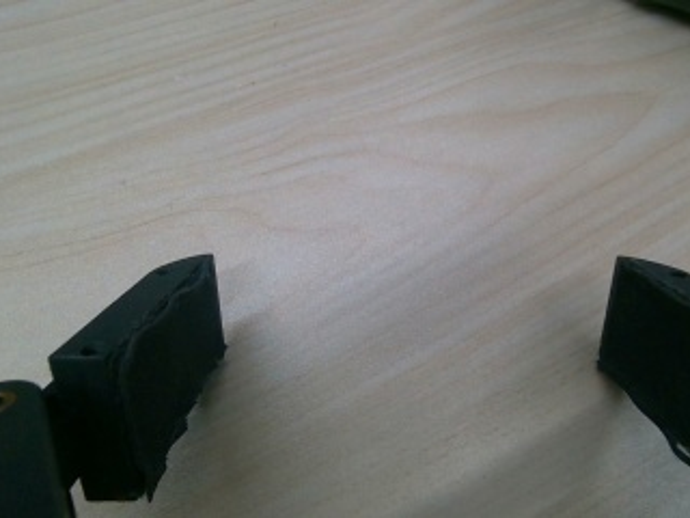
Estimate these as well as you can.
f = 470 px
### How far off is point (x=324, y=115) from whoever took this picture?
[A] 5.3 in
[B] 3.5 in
A

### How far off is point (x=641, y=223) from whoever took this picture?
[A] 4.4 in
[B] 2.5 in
A

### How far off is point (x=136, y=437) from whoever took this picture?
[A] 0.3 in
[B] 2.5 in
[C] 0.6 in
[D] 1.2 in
B

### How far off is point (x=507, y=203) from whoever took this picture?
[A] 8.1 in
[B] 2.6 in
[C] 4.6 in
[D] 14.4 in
C

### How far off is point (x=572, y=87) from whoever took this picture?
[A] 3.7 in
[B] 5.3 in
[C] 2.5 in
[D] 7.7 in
B

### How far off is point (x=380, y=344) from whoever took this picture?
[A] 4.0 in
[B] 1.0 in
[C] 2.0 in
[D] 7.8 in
A

